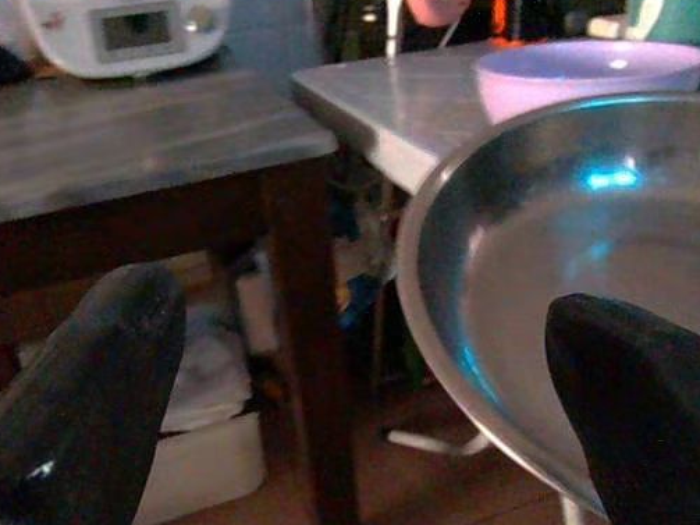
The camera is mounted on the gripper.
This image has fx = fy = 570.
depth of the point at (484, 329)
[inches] 7.5 in
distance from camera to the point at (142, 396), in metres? 0.079 m
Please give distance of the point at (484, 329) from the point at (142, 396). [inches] 5.3 in
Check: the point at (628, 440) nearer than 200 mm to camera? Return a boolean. true
